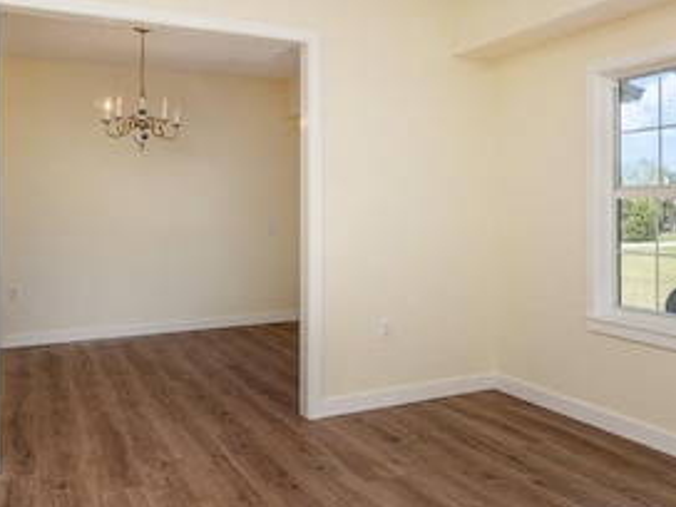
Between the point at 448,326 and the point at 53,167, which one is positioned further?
the point at 53,167

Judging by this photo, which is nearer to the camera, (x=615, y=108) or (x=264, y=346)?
(x=615, y=108)

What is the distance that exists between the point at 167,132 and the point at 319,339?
3.71 metres

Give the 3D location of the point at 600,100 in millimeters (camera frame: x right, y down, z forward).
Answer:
(1521, -885, 3640)

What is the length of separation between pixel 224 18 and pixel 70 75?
3.56 metres

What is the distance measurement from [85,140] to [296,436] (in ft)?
14.2

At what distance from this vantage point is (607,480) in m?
2.99

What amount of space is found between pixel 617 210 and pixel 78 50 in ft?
16.2

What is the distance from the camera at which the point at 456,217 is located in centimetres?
454

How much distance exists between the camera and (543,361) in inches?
165

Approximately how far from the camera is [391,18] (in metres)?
4.30

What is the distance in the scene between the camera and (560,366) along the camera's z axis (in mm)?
4028

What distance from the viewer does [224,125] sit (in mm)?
7475

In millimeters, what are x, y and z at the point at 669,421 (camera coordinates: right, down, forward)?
(1688, 851, 3228)

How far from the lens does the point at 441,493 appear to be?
9.95 feet

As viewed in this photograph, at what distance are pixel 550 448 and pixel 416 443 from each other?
0.71m

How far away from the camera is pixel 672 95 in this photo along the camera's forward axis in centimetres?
329

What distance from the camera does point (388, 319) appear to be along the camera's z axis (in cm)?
440

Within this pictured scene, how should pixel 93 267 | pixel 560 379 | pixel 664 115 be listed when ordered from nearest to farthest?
pixel 664 115
pixel 560 379
pixel 93 267

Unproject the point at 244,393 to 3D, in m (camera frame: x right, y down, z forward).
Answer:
(-0.57, 0.94, 4.90)

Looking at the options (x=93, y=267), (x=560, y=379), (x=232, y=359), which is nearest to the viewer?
(x=560, y=379)

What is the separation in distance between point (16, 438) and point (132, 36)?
3208 mm

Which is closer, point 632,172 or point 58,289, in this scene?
point 632,172
